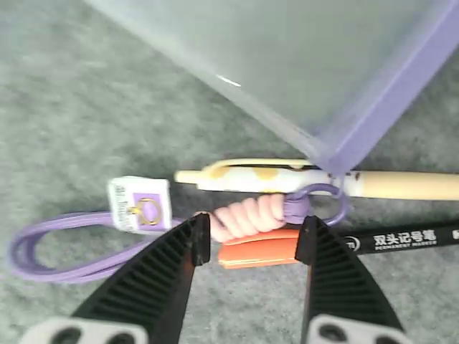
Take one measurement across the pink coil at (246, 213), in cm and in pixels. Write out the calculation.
Physical size ≈ 1.7 cm
Opposite edges: (243, 200), (252, 235)
Size in the image = √((252 - 243)² + (235 - 200)²) = 36 px
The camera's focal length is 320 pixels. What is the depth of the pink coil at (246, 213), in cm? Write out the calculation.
Distance = focal length · physical size / size in the image = 320 · 1.7 / 36 = 15.1 cm
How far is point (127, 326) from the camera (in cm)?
7.5
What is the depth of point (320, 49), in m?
0.131
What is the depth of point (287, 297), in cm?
17.3
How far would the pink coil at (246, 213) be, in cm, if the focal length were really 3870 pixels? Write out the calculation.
Distance = focal length · physical size / size in the image = 3870 · 1.7 / 36 = 182.8 cm
